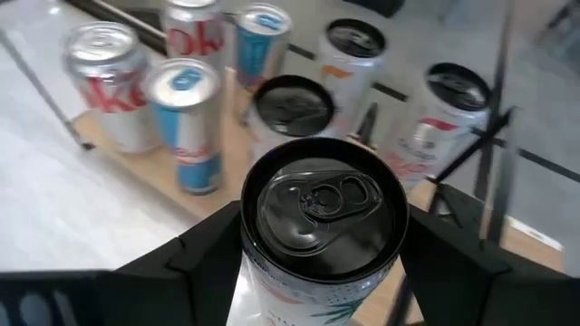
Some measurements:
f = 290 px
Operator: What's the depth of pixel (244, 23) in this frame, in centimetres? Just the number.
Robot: 27.4
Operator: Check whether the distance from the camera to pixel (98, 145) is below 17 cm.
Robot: No
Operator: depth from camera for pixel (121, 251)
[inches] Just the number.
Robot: 11.3
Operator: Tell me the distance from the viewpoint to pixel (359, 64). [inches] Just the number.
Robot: 9.3
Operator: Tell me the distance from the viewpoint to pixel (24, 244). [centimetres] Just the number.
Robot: 28.0
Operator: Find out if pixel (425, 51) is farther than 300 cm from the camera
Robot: No
